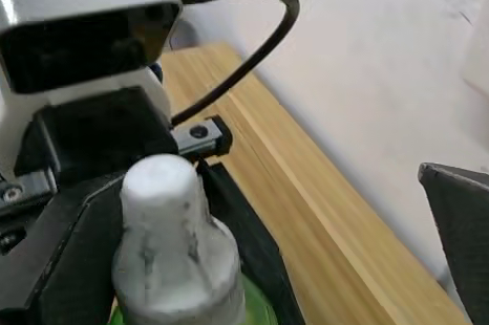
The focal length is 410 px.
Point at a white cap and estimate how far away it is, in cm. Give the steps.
Location: (176, 275)
Edge pixels: (113, 267), (237, 251)
Apparent span = sqrt((237 - 113)**2 + (267 - 251)**2) = 125 px
Physical span ~ 2.5 cm
Depth = focal length * physical span / apparent span = 410 * 2.5 / 125 = 8.2 cm
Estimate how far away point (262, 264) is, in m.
0.12
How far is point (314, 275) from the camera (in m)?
0.33
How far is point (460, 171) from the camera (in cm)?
9.3
